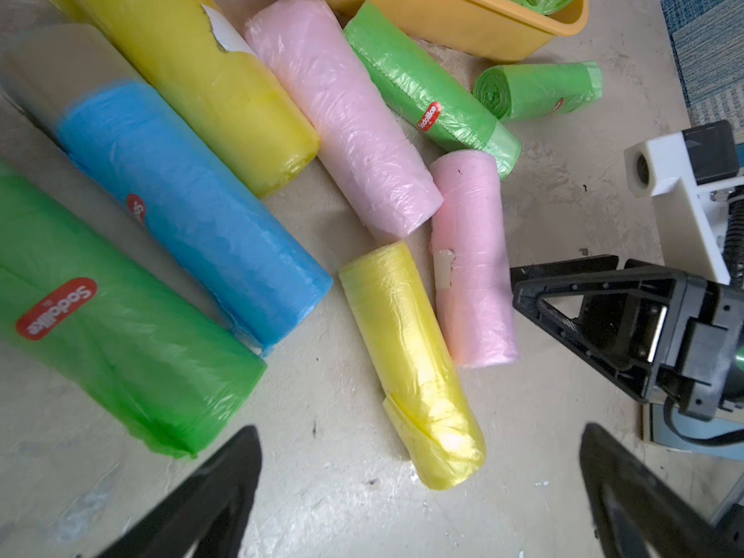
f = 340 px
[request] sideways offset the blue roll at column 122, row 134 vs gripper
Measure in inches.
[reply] Should be 4.7 in to the left.
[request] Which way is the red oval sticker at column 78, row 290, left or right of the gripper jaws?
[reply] left
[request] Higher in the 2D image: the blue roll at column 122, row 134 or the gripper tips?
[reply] The blue roll at column 122, row 134 is higher in the 2D image.
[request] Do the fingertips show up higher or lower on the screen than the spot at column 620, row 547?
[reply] The fingertips are higher in the photo.
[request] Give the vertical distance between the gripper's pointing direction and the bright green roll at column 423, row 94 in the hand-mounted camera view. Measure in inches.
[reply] Just 2.7 in up.
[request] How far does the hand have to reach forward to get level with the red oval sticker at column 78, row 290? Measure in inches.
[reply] Looks like 1.6 in.
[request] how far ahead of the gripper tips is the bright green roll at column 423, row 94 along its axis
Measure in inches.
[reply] About 7.1 in along the axis.
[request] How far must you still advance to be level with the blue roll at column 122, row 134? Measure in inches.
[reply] 3.1 in.
